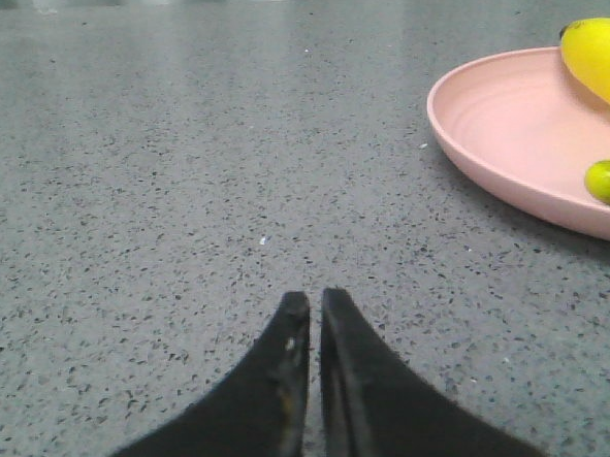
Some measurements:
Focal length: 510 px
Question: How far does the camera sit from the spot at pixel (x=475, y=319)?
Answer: Estimated at 7.1 inches.

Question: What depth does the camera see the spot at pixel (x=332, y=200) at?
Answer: The camera is 9.6 inches from the spot at pixel (x=332, y=200).

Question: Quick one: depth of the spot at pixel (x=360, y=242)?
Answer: Looks like 8.6 inches.

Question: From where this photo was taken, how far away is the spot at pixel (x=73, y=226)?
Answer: Depth: 9.3 inches.

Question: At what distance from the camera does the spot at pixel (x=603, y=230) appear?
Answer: 7.4 inches or so.

